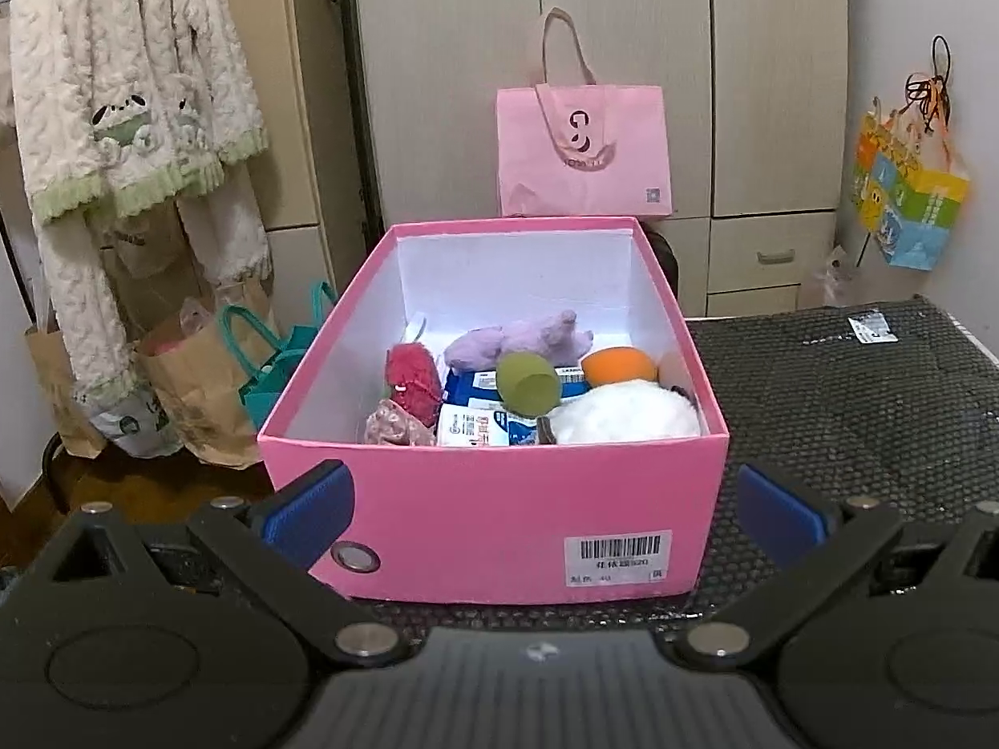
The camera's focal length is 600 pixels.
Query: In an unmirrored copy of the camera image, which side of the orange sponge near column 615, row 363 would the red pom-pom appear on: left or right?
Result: left
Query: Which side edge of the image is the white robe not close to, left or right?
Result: right
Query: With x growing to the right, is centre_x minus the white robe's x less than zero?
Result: no
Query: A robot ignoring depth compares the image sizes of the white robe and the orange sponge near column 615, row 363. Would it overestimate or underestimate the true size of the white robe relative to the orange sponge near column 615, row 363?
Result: underestimate
